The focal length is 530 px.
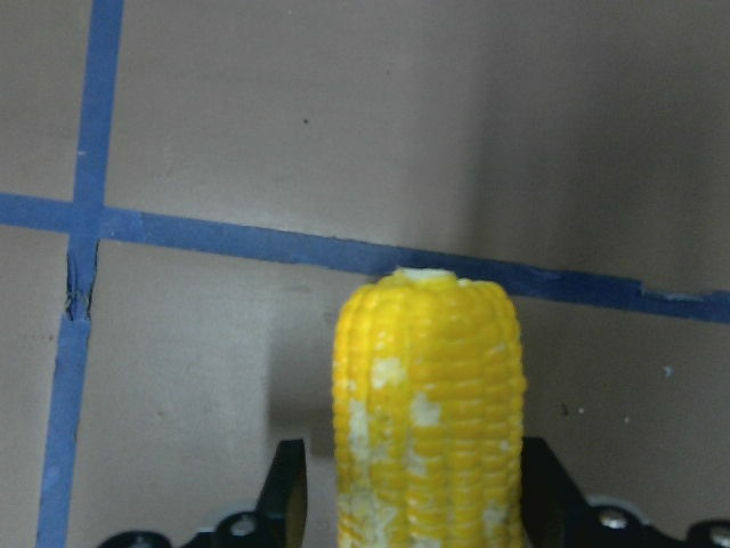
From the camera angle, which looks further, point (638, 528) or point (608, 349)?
point (608, 349)

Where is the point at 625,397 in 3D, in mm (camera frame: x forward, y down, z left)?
(166, 38, -81)

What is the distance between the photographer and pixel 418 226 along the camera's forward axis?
16.5 centimetres

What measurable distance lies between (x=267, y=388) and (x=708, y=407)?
0.139m

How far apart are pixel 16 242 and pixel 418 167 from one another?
12.9 cm

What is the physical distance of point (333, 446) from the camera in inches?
6.65

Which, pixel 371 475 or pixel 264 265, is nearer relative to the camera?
pixel 371 475

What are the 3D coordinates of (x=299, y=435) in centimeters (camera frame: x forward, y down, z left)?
(16.9, 5.1, 2.2)

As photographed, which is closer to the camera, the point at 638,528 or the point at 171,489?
the point at 638,528

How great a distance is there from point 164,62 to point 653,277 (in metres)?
0.166

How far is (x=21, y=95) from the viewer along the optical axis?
165mm

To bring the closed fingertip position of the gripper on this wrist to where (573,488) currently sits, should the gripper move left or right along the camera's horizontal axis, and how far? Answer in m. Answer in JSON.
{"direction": "right", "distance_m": 0.035}

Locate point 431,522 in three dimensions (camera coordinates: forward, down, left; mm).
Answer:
(124, 58, -15)

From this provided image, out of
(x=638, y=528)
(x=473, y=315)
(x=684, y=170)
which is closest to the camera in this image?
(x=638, y=528)

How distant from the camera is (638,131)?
0.531 feet

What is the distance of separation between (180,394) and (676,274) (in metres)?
0.160

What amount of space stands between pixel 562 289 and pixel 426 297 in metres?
0.058

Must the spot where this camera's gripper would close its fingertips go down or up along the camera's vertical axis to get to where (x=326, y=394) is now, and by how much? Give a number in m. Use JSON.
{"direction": "up", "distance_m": 0.020}

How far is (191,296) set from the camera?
0.550 ft

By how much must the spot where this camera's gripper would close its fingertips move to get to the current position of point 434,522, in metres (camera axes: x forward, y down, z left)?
(-0.036, 0.000, -0.003)

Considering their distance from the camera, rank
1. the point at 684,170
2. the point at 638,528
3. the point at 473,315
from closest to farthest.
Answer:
the point at 638,528 < the point at 473,315 < the point at 684,170

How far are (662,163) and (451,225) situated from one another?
0.220ft

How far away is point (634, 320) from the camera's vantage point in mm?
165

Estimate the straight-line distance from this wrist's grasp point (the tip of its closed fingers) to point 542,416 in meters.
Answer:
0.045

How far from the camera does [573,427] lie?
0.167 metres

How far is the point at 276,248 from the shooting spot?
166 millimetres

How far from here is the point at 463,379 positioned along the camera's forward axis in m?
0.125
